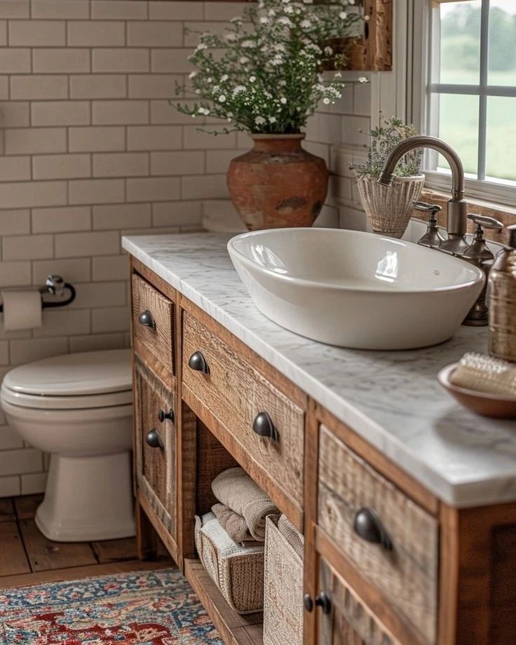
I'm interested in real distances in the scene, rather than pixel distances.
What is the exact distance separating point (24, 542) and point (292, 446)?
181 cm

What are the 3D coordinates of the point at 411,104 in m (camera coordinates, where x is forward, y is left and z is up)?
(2.58, -0.42, 0.60)

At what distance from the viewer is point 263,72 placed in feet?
8.98

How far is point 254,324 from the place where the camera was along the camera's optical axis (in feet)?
5.88

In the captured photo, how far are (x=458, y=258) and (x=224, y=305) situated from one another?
485mm

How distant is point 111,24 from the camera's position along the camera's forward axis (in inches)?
130

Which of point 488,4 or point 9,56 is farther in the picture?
point 9,56

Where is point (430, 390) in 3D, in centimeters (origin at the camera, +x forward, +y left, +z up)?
(141, -26, -10)

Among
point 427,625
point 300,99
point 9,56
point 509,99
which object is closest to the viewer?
point 427,625

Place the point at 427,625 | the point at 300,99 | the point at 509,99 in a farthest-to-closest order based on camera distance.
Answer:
the point at 300,99 → the point at 509,99 → the point at 427,625

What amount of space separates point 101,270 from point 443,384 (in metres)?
2.32

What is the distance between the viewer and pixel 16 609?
2.68 metres

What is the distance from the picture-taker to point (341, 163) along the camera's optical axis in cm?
297

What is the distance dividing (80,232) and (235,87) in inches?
38.0

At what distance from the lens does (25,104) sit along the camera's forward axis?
10.7ft

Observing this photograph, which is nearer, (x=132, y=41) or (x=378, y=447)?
(x=378, y=447)

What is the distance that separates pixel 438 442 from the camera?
1.19 metres

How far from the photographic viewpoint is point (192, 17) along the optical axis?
11.1 feet

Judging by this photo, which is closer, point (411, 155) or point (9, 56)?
point (411, 155)

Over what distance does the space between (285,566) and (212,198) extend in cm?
195

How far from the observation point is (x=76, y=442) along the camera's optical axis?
303 cm

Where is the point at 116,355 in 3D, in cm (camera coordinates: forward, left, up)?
(332, 50, -11)

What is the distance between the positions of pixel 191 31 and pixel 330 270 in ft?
4.93
